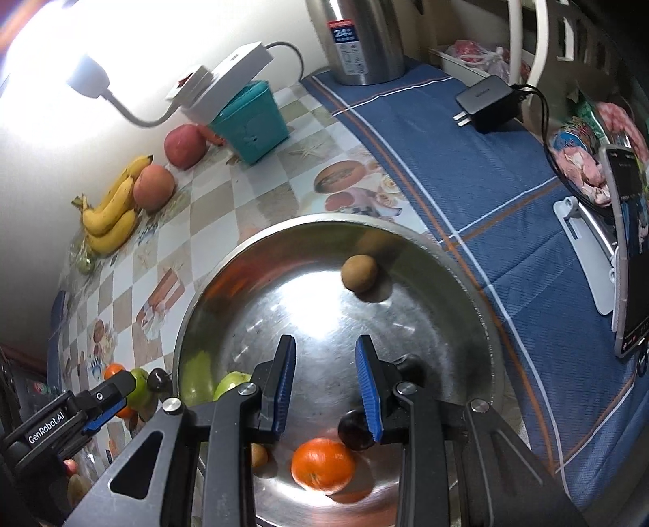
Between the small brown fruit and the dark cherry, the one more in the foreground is the dark cherry.
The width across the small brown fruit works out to 0.03 m.
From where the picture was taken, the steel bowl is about 0.15 m away.
